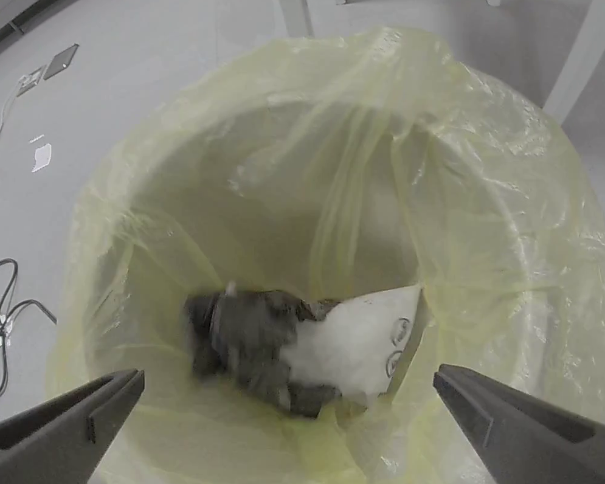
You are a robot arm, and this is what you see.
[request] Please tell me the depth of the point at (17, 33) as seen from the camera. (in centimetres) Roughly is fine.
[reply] ~111 centimetres
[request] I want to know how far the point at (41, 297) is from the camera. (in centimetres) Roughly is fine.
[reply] ~46 centimetres
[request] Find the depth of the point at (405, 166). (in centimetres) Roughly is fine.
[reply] ~17 centimetres
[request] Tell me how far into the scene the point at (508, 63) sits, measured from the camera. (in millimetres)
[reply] ~438 millimetres
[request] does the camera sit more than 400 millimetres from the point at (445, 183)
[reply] no
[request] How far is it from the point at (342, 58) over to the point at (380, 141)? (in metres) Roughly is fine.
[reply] ~0.05 metres
